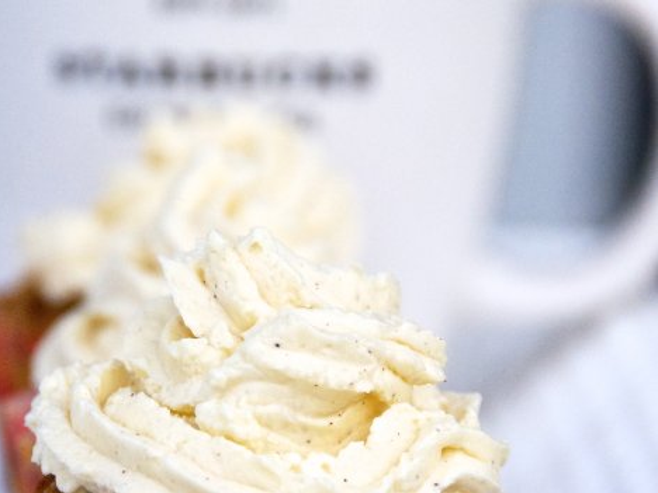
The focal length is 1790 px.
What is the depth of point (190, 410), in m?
0.247
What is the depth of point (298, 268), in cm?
25.6
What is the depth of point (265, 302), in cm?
25.3
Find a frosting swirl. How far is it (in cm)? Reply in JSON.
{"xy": [269, 415], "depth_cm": 24.3}
